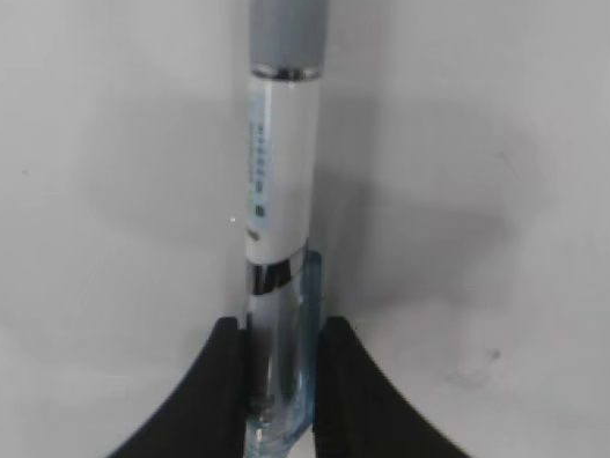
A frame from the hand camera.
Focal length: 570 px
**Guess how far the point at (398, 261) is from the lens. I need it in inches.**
Estimated at 4.5 in.

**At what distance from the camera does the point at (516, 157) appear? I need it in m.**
It's roughly 0.105 m from the lens.

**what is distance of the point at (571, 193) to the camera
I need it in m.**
Its depth is about 0.107 m.

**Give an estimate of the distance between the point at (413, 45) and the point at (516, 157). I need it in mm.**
Best guess: 28 mm.

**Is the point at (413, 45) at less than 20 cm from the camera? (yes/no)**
Yes.

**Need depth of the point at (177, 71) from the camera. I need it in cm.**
Somewhere near 10.0 cm.

